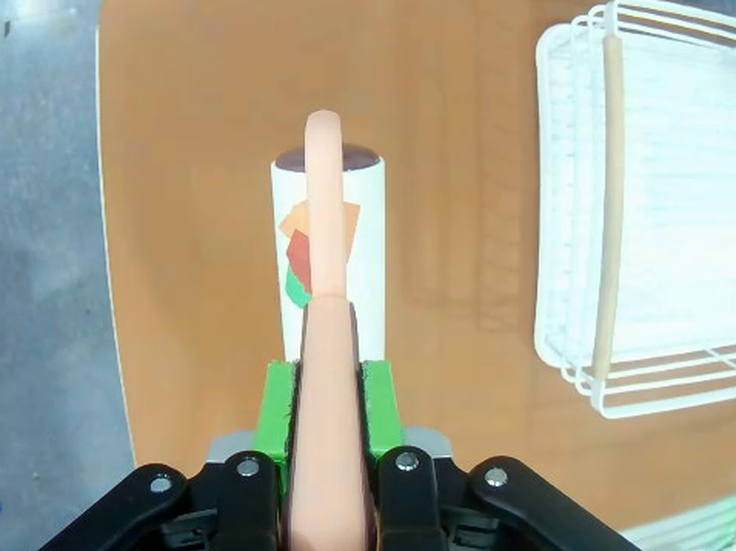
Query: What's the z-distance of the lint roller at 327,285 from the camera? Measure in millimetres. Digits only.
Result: 170
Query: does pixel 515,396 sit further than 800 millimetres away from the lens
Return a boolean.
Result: False
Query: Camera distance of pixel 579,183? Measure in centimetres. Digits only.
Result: 48.9
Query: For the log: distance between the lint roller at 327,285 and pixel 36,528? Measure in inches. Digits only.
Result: 67.8
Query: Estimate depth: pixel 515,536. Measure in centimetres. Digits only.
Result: 9.7
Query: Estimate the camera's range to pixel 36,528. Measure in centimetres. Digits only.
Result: 135.8
